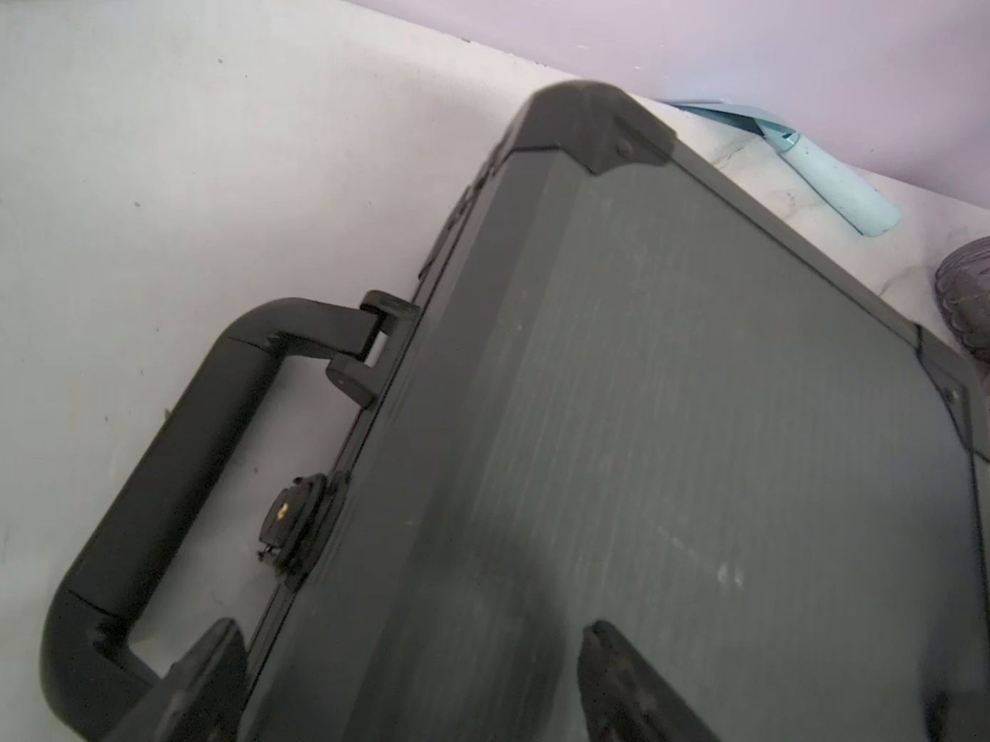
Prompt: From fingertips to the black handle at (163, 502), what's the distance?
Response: 8.9 centimeters

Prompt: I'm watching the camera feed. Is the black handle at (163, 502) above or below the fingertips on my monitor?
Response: above

